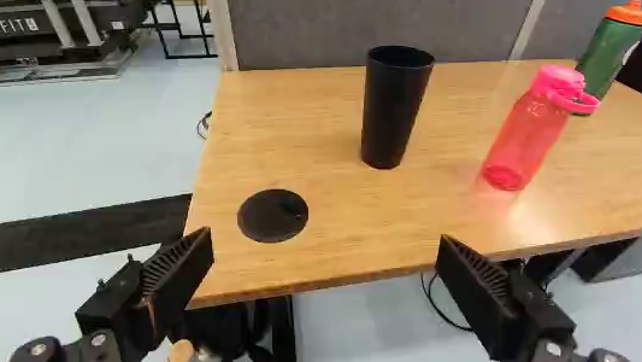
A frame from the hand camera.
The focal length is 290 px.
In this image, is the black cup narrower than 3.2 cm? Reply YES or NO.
NO.

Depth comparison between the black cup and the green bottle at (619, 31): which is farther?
green bottle

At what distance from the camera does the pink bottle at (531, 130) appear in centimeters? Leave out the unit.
36.7

